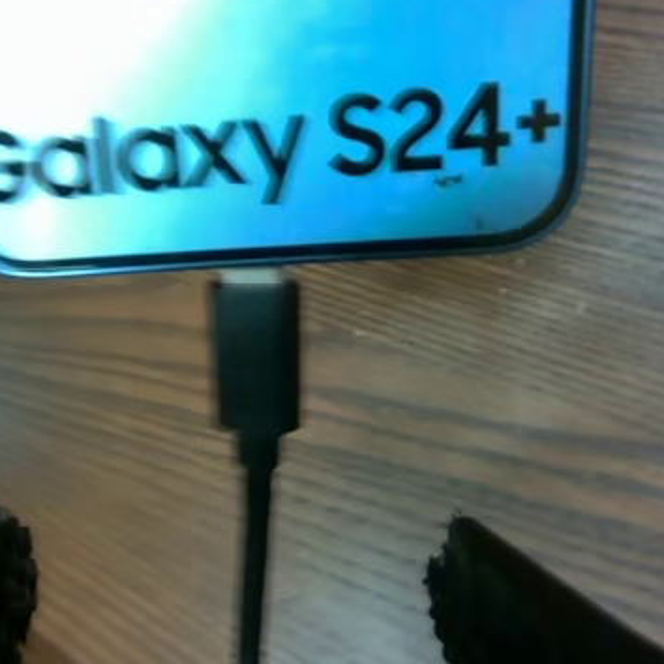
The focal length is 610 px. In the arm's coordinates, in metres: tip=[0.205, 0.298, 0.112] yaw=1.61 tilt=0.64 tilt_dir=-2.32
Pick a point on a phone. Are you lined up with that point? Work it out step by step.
Phone: at (186, 128)
Spot straight below the gripper: (244, 547)
Error right in the picture ≈ 0.006 m, ignoring height (the point only appears left of the landing spot because of the viewpoint)
Error up in the picture ≈ 0.057 m
Picture right, in the arm's axes = (cos(yaw), sin(yaw)) = (cos(1.61), sin(1.61)) = (-0.039, 0.999)
Picture up, in the arm's axes = (-sin(yaw), cos(yaw)) = (-0.999, -0.039)
Move = error right × picture right + error up × picture up = 0.006 × (-0.039, 0.999) + 0.057 × (-0.999, -0.039) = (-0.057, 0.004) m
Goal = tip + move = (0.205, 0.298) + (-0.057, 0.004) = (0.148, 0.302) m
Length of the move = √((-0.057)² + 0.004²) = 0.057 m
Lined up (within 0.02 m)? 0.057 ≥ 0.02, so no
